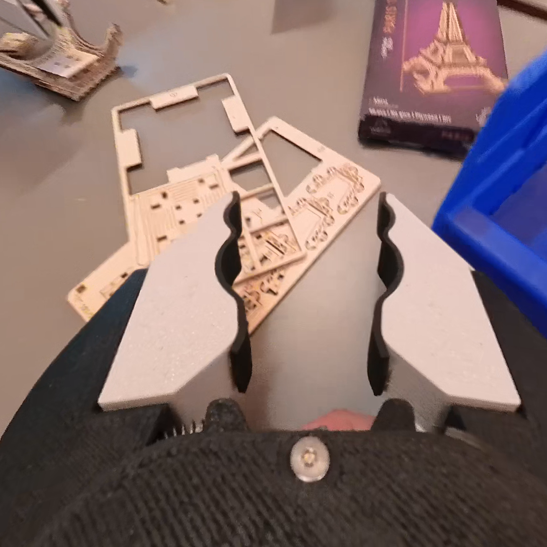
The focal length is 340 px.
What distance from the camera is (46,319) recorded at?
196mm

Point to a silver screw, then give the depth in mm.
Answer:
[309,458], 58 mm

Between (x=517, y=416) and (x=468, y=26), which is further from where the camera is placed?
(x=468, y=26)

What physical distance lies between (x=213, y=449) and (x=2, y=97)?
338mm

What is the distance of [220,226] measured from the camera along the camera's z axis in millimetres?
109

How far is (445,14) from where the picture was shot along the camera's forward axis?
0.215m

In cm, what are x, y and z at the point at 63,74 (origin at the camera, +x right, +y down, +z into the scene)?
(-15.4, -15.1, 25.0)

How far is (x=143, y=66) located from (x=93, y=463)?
0.295 m

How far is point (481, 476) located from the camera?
1.96 inches

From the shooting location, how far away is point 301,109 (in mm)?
224

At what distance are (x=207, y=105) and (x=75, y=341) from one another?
8.31 inches

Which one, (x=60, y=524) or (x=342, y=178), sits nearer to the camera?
(x=60, y=524)

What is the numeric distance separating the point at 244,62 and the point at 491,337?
26.6cm

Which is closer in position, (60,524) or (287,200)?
(60,524)

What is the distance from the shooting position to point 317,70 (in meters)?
0.236

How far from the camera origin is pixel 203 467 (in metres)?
0.055

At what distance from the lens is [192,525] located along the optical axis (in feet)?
0.165

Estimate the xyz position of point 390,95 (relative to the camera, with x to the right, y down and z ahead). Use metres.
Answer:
(0.076, -0.116, 0.194)
